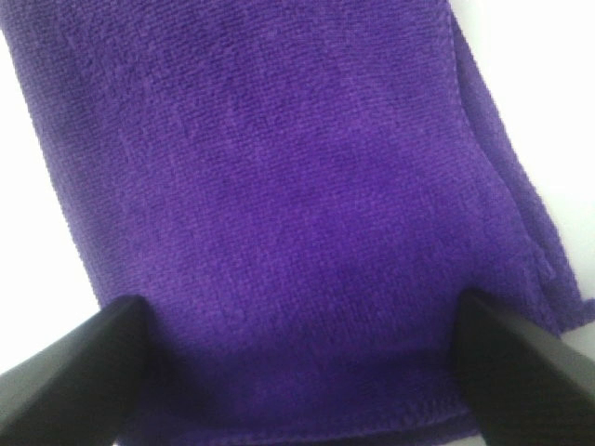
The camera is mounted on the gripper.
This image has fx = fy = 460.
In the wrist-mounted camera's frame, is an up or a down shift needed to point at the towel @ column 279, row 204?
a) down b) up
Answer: b
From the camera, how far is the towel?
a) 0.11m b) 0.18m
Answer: a
